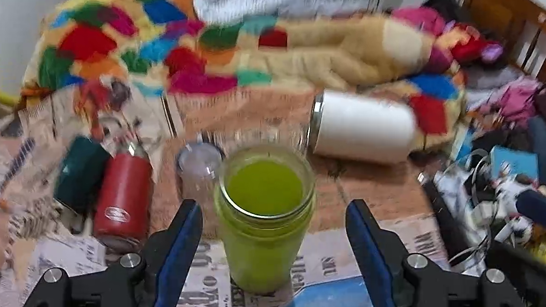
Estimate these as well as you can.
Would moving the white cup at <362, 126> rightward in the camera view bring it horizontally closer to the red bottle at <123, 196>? no
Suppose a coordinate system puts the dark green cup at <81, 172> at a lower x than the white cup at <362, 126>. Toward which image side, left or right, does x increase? right
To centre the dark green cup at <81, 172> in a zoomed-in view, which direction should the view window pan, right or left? left
